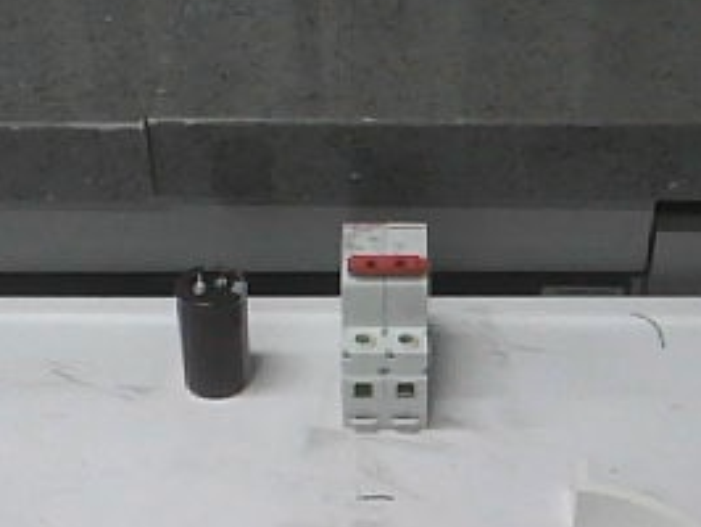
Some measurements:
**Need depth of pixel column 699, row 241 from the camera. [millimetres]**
It's about 599 mm away.

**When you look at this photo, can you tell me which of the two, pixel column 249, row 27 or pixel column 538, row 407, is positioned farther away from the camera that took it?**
Pixel column 249, row 27 is farther.

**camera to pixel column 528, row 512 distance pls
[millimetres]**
Depth: 497 mm.

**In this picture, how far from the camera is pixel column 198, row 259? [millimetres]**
Approximately 611 mm.

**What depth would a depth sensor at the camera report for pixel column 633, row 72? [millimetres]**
Roughly 587 mm from the viewpoint.

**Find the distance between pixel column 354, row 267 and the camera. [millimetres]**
I'd say 512 mm.

